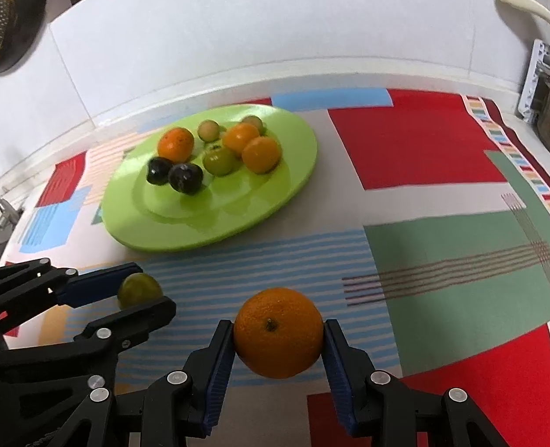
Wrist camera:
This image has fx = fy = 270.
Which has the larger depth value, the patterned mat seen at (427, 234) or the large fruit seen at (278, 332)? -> Looking at the patterned mat seen at (427, 234) and the large fruit seen at (278, 332), the one further back is the patterned mat.
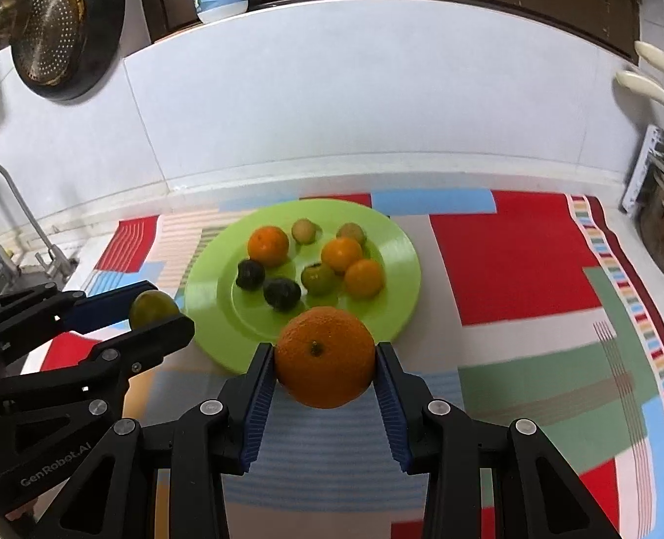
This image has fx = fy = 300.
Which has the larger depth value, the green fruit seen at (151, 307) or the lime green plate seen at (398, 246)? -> Looking at the green fruit seen at (151, 307) and the lime green plate seen at (398, 246), the one further back is the lime green plate.
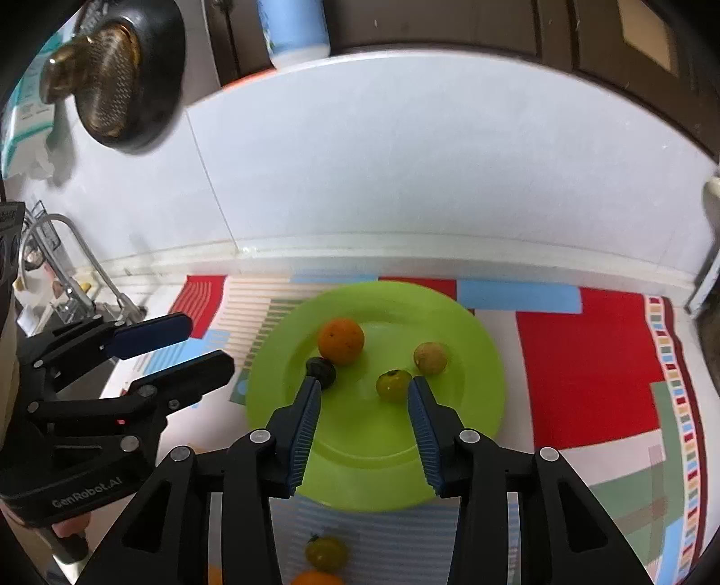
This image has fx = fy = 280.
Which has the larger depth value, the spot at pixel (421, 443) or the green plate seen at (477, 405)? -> Looking at the spot at pixel (421, 443) and the green plate seen at (477, 405), the one further back is the green plate seen at (477, 405).
